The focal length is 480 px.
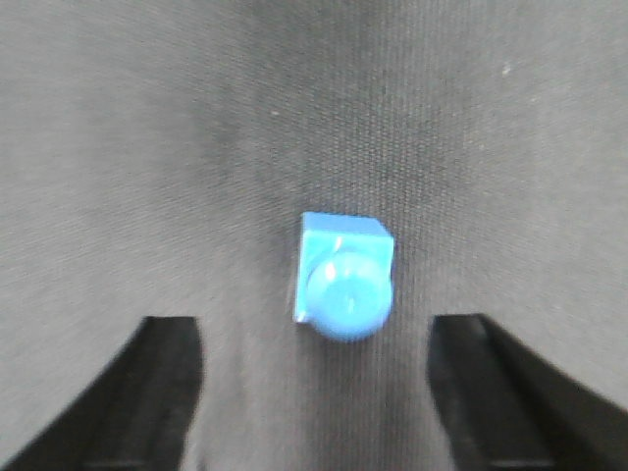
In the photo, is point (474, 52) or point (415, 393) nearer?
point (474, 52)

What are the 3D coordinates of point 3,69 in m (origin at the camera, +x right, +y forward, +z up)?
(-0.114, 0.179, 0.055)

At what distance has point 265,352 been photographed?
0.200 m

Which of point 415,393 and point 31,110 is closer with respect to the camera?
point 31,110

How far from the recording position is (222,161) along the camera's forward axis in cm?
18.5

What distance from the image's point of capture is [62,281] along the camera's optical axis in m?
0.195

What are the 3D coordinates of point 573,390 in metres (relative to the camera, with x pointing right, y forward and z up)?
(0.041, 0.078, -0.027)

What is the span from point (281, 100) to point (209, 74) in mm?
28

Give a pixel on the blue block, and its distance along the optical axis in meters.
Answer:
(343,279), 0.155 meters

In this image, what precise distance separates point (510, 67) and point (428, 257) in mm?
76

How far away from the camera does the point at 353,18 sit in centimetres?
17.5

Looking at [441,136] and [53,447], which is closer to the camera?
[53,447]

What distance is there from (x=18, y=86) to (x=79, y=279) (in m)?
0.076

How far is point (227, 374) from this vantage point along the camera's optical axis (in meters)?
0.202

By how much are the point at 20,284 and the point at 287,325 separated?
0.108m

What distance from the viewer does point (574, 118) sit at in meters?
0.180

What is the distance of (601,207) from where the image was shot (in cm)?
18.6

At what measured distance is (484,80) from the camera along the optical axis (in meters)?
0.178
